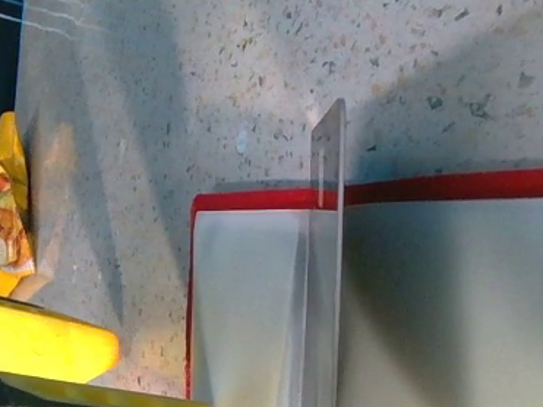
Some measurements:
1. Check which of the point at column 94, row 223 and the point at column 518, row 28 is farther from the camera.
the point at column 94, row 223
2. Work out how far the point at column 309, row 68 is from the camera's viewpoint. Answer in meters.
approx. 0.160 m
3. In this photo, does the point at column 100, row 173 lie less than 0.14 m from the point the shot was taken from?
no
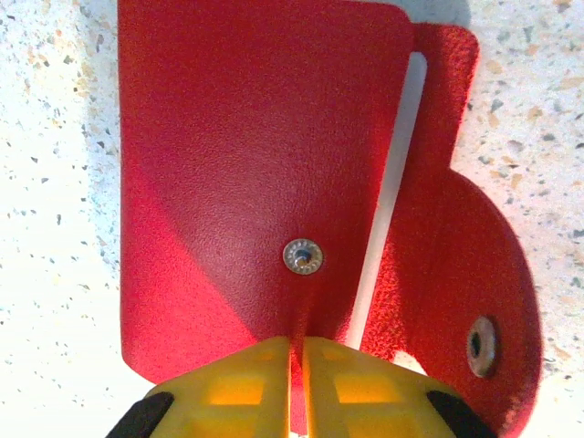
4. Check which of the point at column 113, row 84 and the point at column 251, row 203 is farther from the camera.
the point at column 113, row 84
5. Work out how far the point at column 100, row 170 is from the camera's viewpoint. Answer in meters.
approx. 0.115 m
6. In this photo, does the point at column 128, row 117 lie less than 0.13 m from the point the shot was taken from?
yes
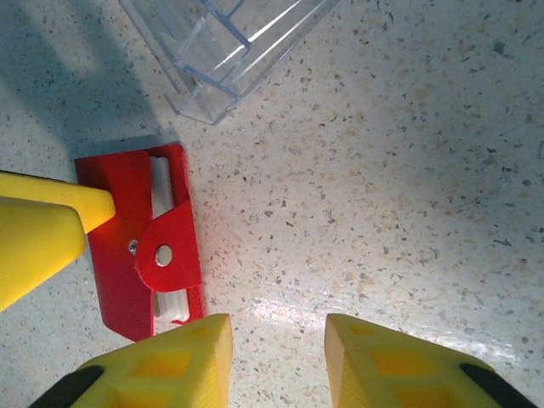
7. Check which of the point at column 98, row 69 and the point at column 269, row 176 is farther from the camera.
the point at column 98, row 69
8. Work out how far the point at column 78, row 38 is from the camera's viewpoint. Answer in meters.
approx. 0.206 m
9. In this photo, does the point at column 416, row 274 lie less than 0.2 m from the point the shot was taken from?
yes
